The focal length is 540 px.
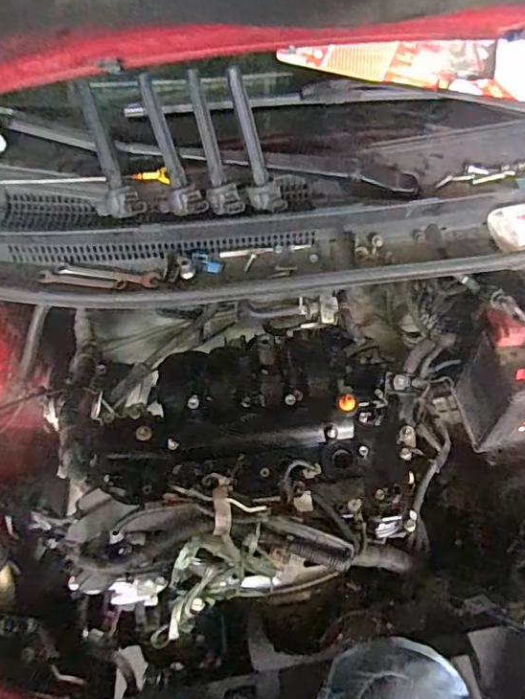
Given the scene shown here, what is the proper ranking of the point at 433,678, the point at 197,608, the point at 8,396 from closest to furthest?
the point at 433,678 → the point at 197,608 → the point at 8,396

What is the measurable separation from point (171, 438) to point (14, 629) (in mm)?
327

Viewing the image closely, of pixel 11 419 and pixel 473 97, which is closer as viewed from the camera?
pixel 473 97

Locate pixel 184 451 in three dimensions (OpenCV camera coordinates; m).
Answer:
(-0.106, 0.141, 0.740)

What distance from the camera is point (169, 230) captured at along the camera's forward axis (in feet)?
2.496

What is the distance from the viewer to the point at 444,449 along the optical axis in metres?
0.900

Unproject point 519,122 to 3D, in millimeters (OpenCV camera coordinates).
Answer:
(384, -338, 790)

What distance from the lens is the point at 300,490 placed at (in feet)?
2.293

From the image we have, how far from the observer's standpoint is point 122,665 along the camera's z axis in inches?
29.51

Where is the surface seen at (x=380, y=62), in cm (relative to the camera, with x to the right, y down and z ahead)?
(17.1, -41.0, 77.5)

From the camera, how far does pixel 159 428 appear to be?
0.794 metres

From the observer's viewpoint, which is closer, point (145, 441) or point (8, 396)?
point (145, 441)

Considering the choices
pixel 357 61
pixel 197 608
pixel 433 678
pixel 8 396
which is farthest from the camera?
pixel 8 396

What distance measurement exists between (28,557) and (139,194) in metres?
0.536

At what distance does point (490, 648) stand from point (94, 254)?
2.448 feet

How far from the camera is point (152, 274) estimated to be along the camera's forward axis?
0.763 metres

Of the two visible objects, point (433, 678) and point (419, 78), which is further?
point (419, 78)

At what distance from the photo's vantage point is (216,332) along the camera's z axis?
113.5 cm

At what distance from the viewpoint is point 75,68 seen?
648 mm

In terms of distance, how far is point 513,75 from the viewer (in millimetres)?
762

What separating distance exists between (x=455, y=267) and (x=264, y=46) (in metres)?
0.373

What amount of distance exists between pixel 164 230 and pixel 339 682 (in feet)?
2.033

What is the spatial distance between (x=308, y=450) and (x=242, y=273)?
26.9 cm
